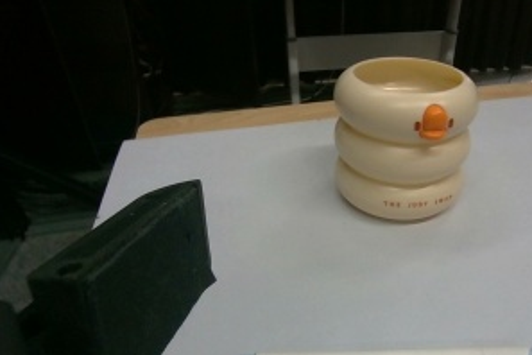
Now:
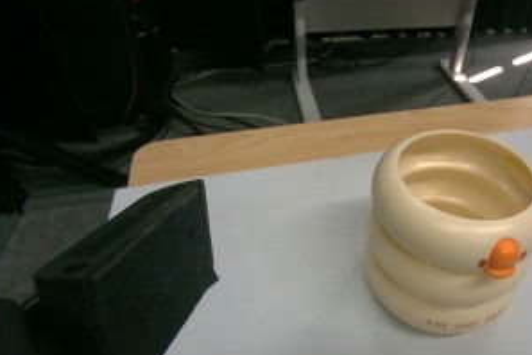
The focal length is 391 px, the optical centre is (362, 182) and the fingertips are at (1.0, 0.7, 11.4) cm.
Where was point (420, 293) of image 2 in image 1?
[375, 171]
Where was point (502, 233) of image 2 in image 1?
[430, 101]
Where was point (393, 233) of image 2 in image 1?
[350, 120]
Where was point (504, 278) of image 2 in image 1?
[439, 145]
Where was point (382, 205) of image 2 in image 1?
[341, 99]
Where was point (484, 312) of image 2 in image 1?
[433, 194]
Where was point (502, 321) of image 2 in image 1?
[454, 214]
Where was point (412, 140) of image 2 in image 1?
[367, 62]
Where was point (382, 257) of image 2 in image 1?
[345, 152]
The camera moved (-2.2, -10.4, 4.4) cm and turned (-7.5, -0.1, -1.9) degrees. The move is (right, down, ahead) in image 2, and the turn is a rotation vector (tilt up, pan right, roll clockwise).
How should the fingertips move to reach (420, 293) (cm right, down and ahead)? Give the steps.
Same point in image 1: (375, 171)
Lens distortion: small
With the camera's turn undone = (375, 171) rotated by (7.5, 0.1, 1.9) degrees = (377, 120)
Disparity in y = 120 - 293 = -173 px
Pixels from centre = 120 - 182 = -62 px
Depth = (focal length · move down - pixels from centre · move ahead) / disparity = (391 · (-10.4) - (-62) · 4.4) / (-173) = (-4066.4 - (-272.8)) / (-173) = -3793.6 / (-173) = 21.9 cm
Right of the camera = (x - centre x) · depth / focal length = (420 - 362) · 21.9 / 391 = 3.2 cm
Down from the camera = (y - centre y) · depth / focal length = (293 - 182) · 21.9 / 391 = 6.2 cm
From the fingertips = (right, down, depth) - fingertips = (3.2, 6.2, 21.9) - (1.0, 0.7, 11.4) = (2.2, 5.5, 10.5) cm
If I closed now, would that point be between the fingertips? no
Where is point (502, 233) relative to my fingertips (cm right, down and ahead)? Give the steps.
Same point in image 1: (430, 101)
Lens distortion: small
With the camera's turn undone = (430, 101) rotated by (7.5, 0.1, 1.9) degrees = (437, 48)
Disparity in y = 48 - 233 = -185 px
Pixels from centre = 48 - 182 = -134 px
Depth = (focal length · move down - pixels from centre · move ahead) / disparity = (391 · (-10.4) - (-134) · 4.4) / (-185) = (-4066.4 - (-589.6)) / (-185) = -3476.8 / (-185) = 18.8 cm
Right of the camera = (x - centre x) · depth / focal length = (502 - 362) · 18.8 / 391 = 6.7 cm
Down from the camera = (y - centre y) · depth / focal length = (233 - 182) · 18.8 / 391 = 2.5 cm
From the fingertips = (right, down, depth) - fingertips = (6.7, 2.5, 18.8) - (1.0, 0.7, 11.4) = (5.7, 1.8, 7.4) cm
If I closed now, would that point be between the fingertips? no
